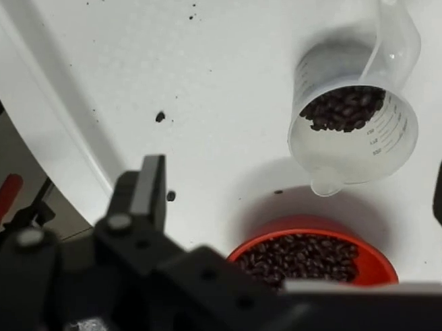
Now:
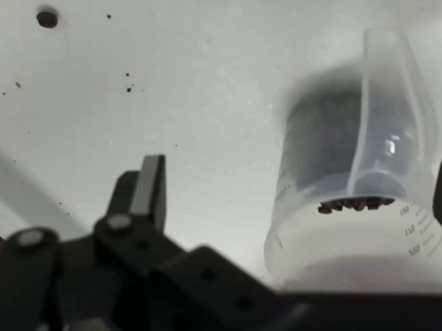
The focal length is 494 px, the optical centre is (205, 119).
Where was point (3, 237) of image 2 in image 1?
[27, 141]
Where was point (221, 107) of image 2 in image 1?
[255, 44]
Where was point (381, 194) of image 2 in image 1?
[381, 87]
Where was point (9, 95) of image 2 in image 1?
[92, 6]
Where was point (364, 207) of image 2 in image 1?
[368, 96]
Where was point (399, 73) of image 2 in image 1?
[385, 37]
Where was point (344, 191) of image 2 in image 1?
[357, 84]
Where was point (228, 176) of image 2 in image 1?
[243, 104]
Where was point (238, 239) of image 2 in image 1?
[234, 163]
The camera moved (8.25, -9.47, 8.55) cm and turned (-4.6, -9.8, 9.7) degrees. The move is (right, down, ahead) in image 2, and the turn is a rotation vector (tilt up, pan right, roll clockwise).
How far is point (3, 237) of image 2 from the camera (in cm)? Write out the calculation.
Same point in image 1: (27, 141)
Lens distortion: small
Without the rotation = (27, 141) rotated by (4.6, 9.8, -9.7) degrees = (120, 123)
Parallax in x = 120 - 3 = 117 px
Pixels from centre = 120 - 205 = -85 px
Depth = (focal length * move right - pixels from centre * move ahead) / parallax = (494 * 8.25 - (-85) * 8.55) / 117 = (4075.5 - (-726.75)) / 117 = 4802.25 / 117 = 41.0 cm
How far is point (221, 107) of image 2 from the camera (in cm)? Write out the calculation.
Same point in image 1: (255, 44)
Lens distortion: small
Without the rotation = (255, 44) rotated by (4.6, 9.8, -9.7) degrees = (326, -15)
Parallax in y = -15 - 107 = -122 px
Pixels from centre = -15 - 119 = -134 px
Depth = (focal length * move down - pixels from centre * move ahead) / parallax = (494 * (-9.47) - (-134) * 8.55) / (-122) = (-4678.18 - (-1145.7)) / (-122) = -3532.48 / (-122) = 29.0 cm
